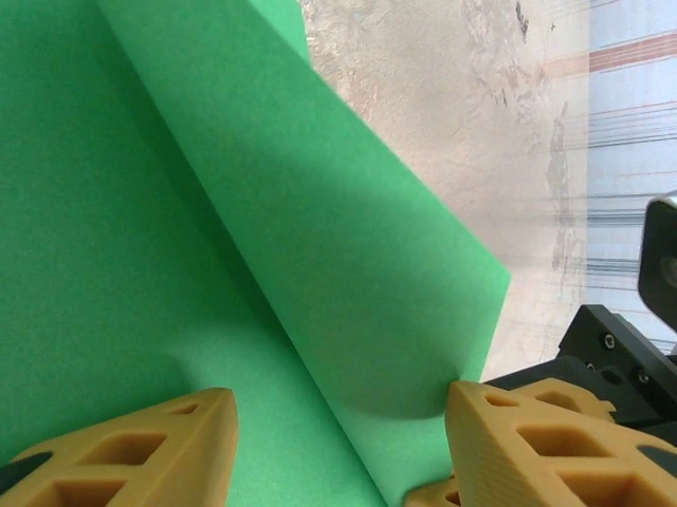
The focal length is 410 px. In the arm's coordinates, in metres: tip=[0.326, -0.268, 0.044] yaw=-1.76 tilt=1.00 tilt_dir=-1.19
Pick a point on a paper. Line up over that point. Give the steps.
Paper: pixel (384, 293)
Where the gripper would land: (337, 401)
Offset right in the picture ≈ -0.007 m, after correcting for the viewing angle (in raw pixels, the point is right of the landing spot)
Offset up in the picture ≈ 0.026 m
Picture right, in the arm's axes = (cos(yaw), sin(yaw)) = (cos(-1.76), sin(-1.76)) = (-0.188, -0.982)
Picture up, in the arm's axes = (-sin(yaw), cos(yaw)) = (0.982, -0.188)
Move = offset right × picture right + offset up × picture up = -0.007 × (-0.188, -0.982) + 0.026 × (0.982, -0.188) = (0.027, 0.002) m
New position = tip + move = (0.326, -0.268) + (0.027, 0.002) = (0.353, -0.266) m
Length of the move = √(0.027² + 0.002²) = 0.027 m
Lined up before the move (within 0.02 m)? 0.027 ≥ 0.02, so no
